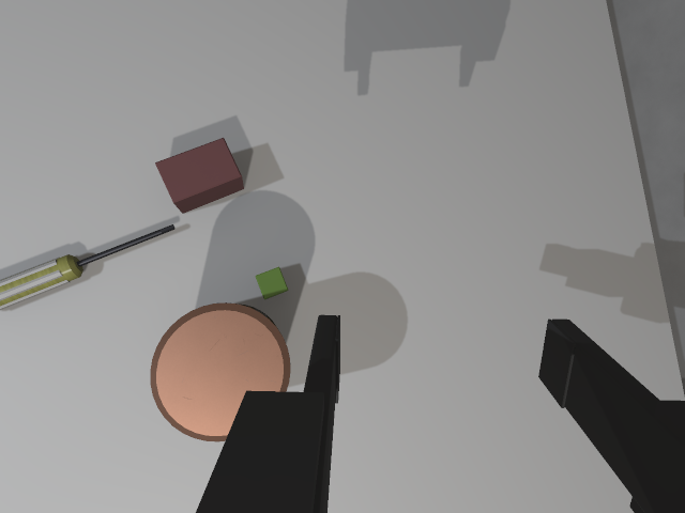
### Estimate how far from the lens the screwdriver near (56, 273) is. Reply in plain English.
Looks like 29.7 cm.

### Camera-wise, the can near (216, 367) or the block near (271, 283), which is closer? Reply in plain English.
The can sits closer.

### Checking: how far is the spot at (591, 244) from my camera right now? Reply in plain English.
That's 40.3 cm.

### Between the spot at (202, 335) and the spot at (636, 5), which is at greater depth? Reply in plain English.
the spot at (636, 5)

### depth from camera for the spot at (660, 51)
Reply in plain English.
It's 48.0 cm away.

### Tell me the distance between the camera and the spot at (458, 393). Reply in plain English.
36.1 cm from the camera.

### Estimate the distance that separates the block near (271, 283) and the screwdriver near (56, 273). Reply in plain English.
My estimate is 15.1 cm.

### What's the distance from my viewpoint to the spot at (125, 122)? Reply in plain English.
The spot at (125, 122) sits about 33.7 cm away.

